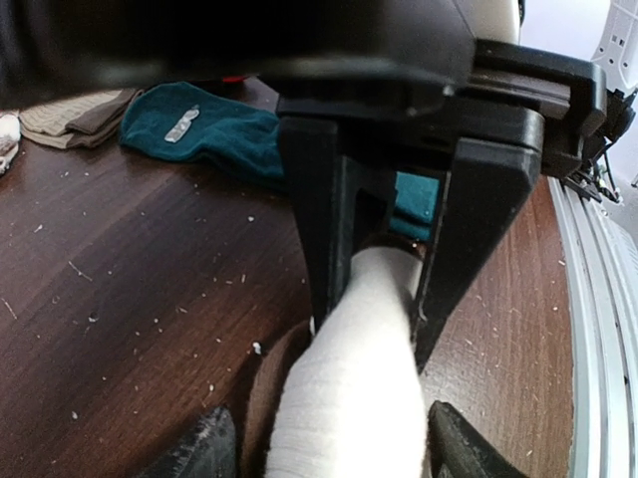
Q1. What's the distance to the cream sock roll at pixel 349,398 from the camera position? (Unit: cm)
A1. 7.1

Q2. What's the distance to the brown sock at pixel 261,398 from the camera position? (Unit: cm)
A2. 10.5

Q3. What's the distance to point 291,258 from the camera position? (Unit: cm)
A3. 15.7

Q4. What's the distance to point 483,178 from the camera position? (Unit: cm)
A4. 6.7

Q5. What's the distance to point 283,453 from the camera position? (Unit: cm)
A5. 6.8

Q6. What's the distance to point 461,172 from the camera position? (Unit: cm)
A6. 6.9

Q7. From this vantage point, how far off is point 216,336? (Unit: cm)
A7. 12.0

